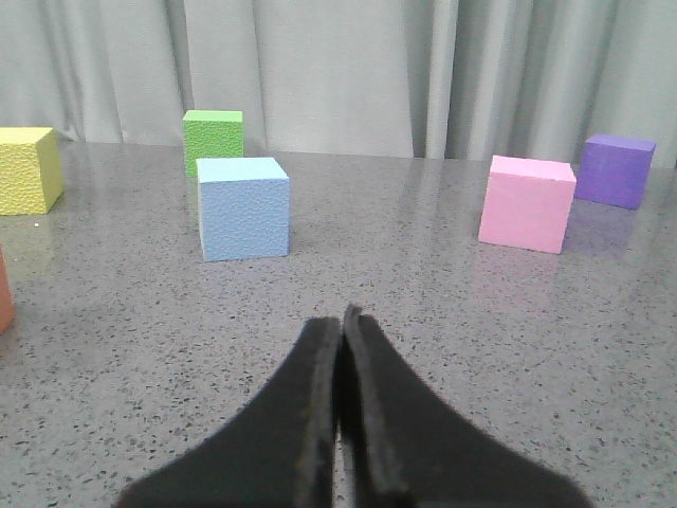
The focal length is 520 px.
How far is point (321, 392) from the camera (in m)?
0.080
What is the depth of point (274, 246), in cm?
37.6
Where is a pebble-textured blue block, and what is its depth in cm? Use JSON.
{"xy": [244, 207], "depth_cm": 35.9}
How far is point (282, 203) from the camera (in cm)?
36.5
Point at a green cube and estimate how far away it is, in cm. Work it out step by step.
Location: (213, 141)
Edges: (183, 143), (243, 143)
Apparent span = 243 - 183 = 60 px
Real span: about 6.1 cm
Distance = focal length * real span / apparent span = 520 * 6.1 / 60 = 52.9 cm
